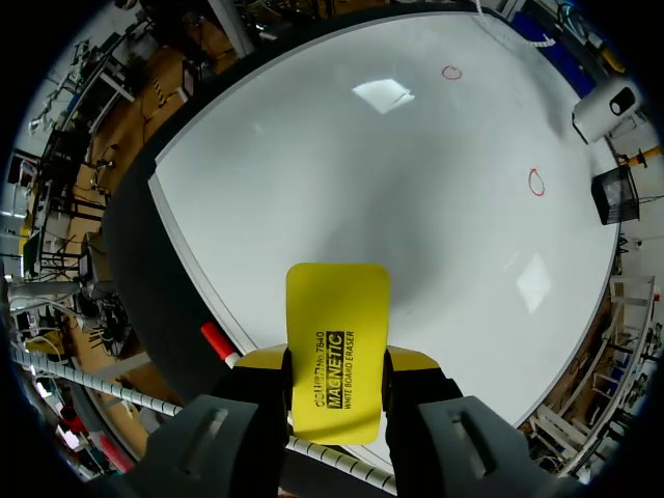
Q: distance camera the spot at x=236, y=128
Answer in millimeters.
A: 182
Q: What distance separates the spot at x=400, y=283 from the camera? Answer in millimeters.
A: 168
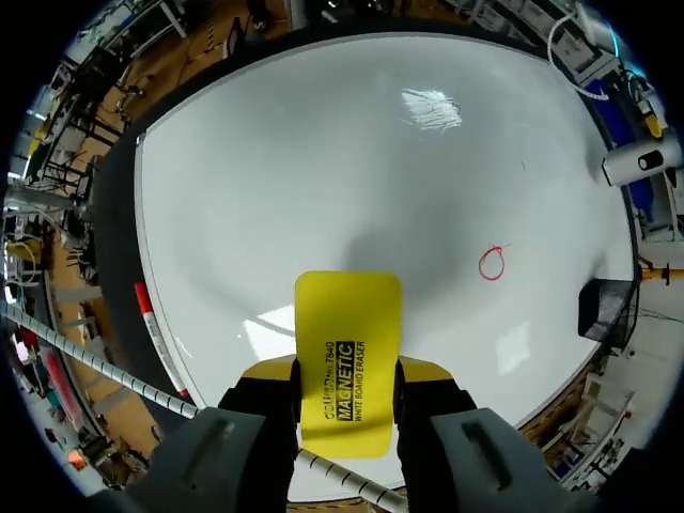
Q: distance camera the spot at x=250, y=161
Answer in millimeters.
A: 182
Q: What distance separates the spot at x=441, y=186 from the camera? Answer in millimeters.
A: 185
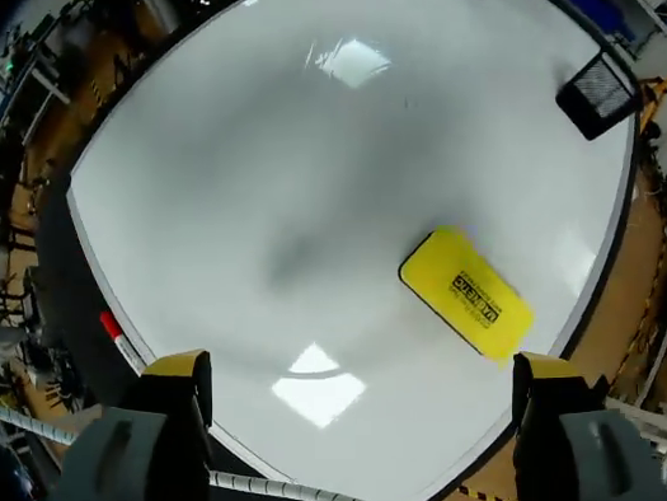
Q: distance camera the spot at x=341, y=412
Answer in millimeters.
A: 186
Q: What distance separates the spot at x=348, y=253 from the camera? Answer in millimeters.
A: 199
